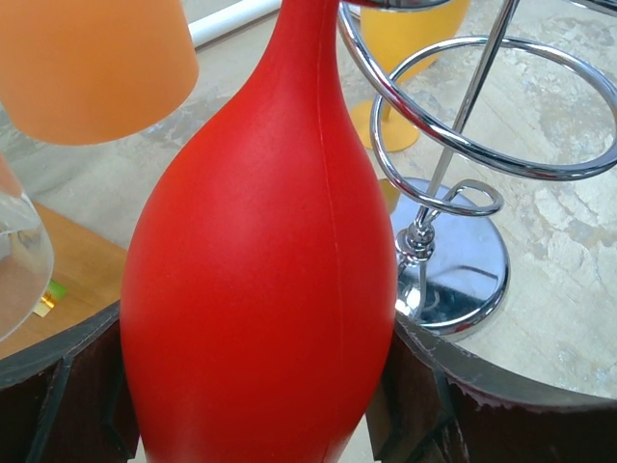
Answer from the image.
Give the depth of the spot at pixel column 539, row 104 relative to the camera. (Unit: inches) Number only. 18.0
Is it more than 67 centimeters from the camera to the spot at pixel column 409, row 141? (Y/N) N.
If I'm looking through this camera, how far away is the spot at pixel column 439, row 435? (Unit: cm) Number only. 8.3
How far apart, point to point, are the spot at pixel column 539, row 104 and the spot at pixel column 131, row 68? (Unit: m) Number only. 0.444
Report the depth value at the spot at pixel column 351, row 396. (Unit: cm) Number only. 9.0
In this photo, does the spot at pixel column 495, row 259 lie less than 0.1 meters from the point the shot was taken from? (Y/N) N.
